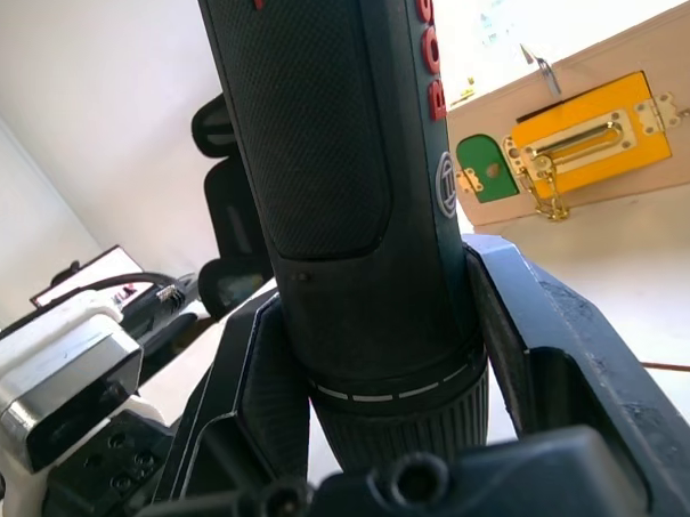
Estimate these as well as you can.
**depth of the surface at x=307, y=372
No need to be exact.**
It's 3 inches away.

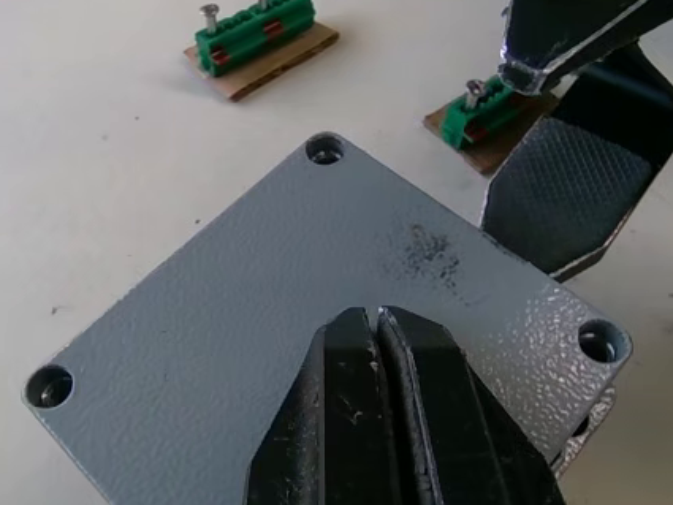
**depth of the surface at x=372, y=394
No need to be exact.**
It's 3 inches away.

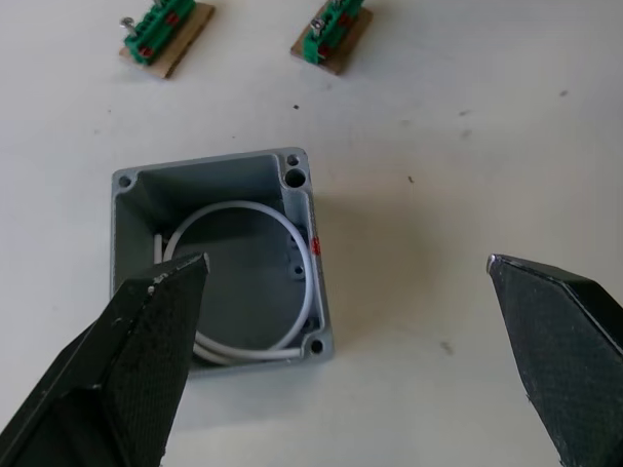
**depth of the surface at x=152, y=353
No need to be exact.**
It's 3 inches away.

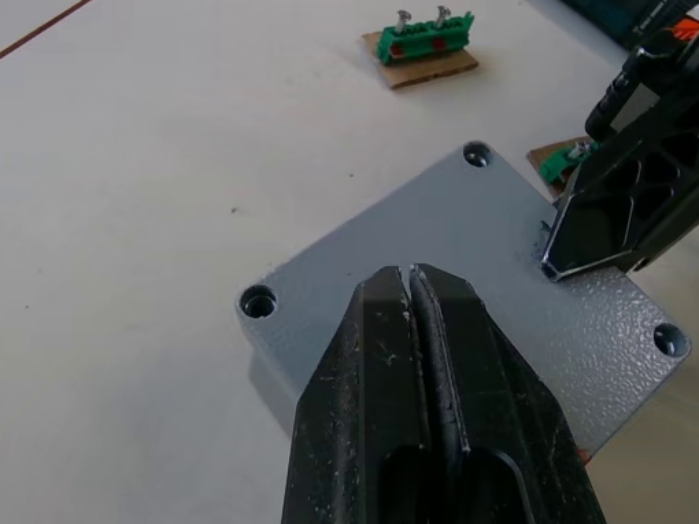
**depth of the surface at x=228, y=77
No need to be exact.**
It's 8 inches away.

